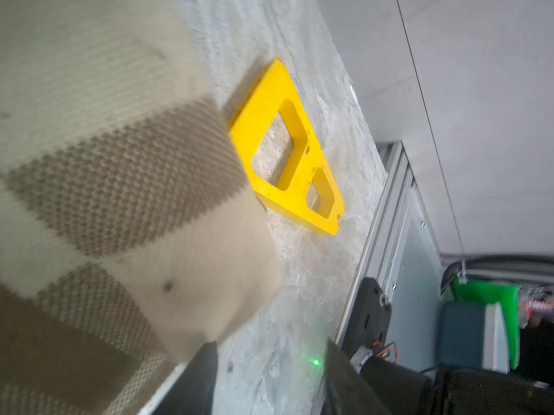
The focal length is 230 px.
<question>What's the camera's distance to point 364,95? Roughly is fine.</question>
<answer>about 34 centimeters</answer>
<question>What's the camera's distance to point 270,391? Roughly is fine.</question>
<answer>about 16 centimeters</answer>
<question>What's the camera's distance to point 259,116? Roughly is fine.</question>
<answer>about 15 centimeters</answer>
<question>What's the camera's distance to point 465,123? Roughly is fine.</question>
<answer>about 32 centimeters</answer>
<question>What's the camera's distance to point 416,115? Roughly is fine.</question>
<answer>about 33 centimeters</answer>
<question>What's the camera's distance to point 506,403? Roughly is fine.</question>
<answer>about 14 centimeters</answer>
